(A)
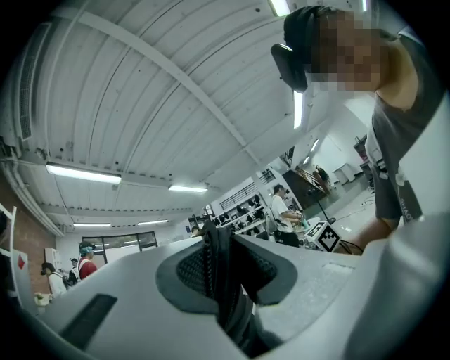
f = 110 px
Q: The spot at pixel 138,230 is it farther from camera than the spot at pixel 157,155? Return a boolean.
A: True
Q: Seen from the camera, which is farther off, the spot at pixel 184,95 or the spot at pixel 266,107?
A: The spot at pixel 266,107.
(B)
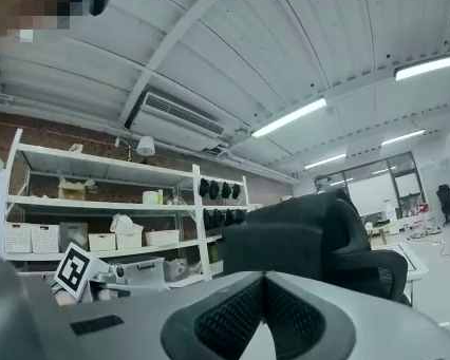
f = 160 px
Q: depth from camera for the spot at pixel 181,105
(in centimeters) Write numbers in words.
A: Two hundred thirty-eight centimetres.
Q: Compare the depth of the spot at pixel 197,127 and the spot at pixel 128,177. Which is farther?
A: The spot at pixel 197,127.
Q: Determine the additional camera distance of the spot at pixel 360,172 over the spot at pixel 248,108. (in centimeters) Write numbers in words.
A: One hundred eighty-two centimetres.
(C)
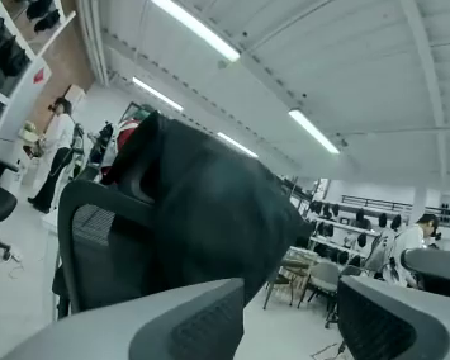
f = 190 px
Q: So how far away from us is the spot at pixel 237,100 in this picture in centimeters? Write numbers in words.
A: Three hundred seventy centimetres.
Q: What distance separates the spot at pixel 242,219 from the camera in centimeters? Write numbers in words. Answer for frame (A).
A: Three hundred fifty-seven centimetres.
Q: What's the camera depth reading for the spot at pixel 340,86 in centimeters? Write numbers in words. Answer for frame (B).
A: One hundred eighty-one centimetres.
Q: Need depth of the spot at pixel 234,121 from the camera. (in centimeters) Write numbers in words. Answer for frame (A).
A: One hundred eighty-nine centimetres.
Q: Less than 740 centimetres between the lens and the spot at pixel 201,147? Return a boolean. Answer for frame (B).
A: True
